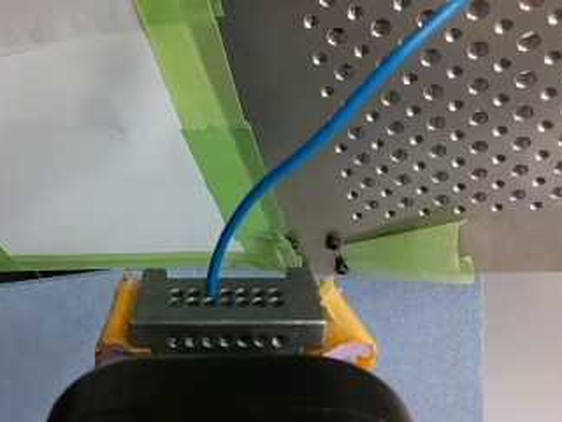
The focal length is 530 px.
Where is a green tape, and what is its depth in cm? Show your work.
Pixel: (417, 255)
Edge pixels: (355, 272), (457, 254)
Size in the image = sqrt((457 - 355)^2 + (272 - 254)^2) = 104 px
Physical size ≈ 7.4 cm
Distance from the camera = focal length * physical size / size in the image = 530 * 7.4 / 104 = 37.7 cm
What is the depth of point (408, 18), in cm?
23.8
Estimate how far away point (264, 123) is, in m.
0.30
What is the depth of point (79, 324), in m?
0.54
